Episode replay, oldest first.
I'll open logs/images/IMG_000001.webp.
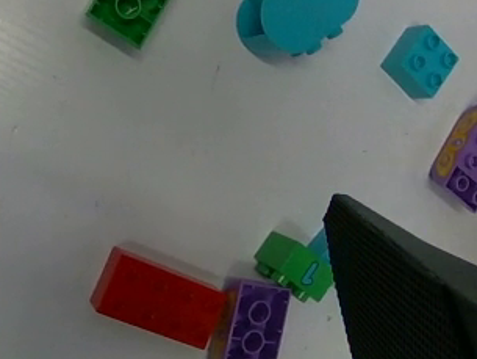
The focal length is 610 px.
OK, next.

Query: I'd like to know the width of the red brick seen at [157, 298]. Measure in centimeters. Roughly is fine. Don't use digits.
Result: Three centimetres
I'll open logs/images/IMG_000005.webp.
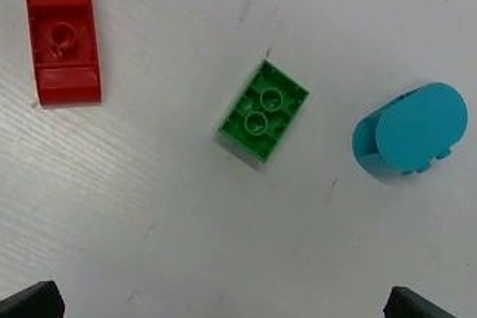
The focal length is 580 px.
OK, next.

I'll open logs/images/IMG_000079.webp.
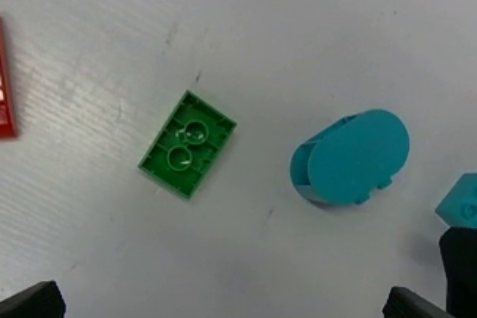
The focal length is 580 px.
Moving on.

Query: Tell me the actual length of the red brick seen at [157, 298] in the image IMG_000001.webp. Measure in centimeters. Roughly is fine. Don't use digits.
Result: Seven centimetres
